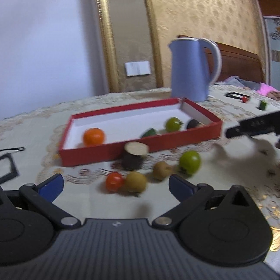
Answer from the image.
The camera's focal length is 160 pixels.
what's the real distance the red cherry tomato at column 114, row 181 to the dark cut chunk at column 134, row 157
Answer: 49 millimetres
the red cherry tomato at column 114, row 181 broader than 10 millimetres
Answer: yes
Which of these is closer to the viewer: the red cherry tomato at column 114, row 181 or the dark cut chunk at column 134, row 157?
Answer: the red cherry tomato
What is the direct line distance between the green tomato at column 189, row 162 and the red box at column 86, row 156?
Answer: 154 millimetres
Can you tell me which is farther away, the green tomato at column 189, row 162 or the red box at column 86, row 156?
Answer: the red box
